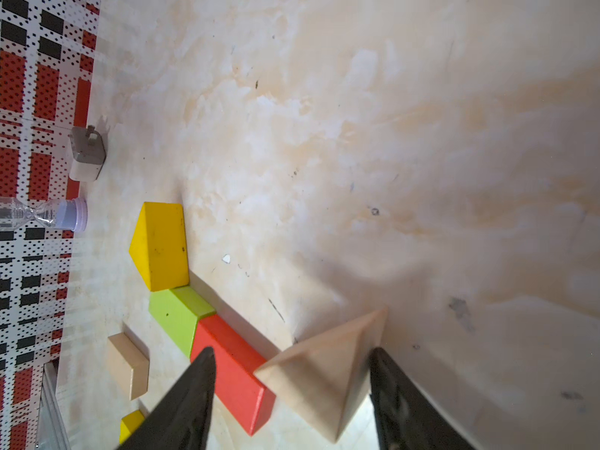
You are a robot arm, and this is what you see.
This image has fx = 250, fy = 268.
Between the spot at pixel (x=55, y=270) and the table at (x=432, y=156), the one more in the foreground is the table at (x=432, y=156).
From the spot at pixel (x=263, y=58) to the table at (x=432, y=156) it is 10.9 cm.
The distance from the camera to the spot at pixel (x=263, y=58) is 14.5 cm.
In this photo, of the spot at pixel (x=211, y=91) and the spot at pixel (x=209, y=350), the more distant one is the spot at pixel (x=211, y=91).
The spot at pixel (x=55, y=270) and the spot at pixel (x=177, y=125) sit about 41.7 cm from each other.
Between the spot at pixel (x=185, y=407) and the spot at pixel (x=177, y=125), the one lying at greater depth is the spot at pixel (x=177, y=125).
